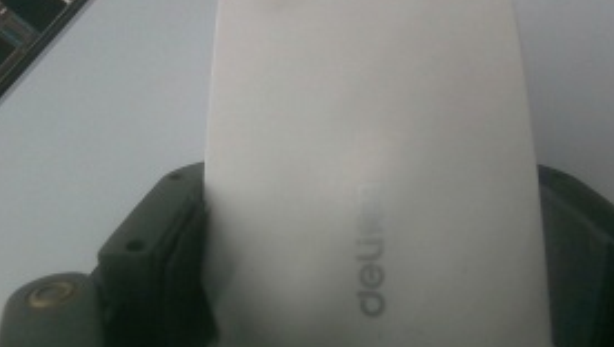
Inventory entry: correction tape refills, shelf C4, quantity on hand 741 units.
How much distance lies between the white eraser near (368, 174) and the surface at (252, 330), point to point in centimetres?
Approx. 3.4 cm

What's the range from the camera to the white eraser near (368, 174) in centimetres?
Approx. 8.8 cm

Looking at this photo, what's the depth of the surface at (252, 330) in centimetres?
Approx. 8.5 cm

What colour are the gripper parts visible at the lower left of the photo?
Dark grey

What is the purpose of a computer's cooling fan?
A cooling fan moves air through the computer to carry heat away from its components.

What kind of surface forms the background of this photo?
The background is a plain, pale surface with a bluish-grey tint.

depth of the surface at (341, 243)
Measure in centimetres.
Approx. 8.6 cm

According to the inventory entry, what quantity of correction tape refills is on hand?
The inventory entry lists 741 units on hand.

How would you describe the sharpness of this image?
The image is rather soft and hazy, with little fine detail.

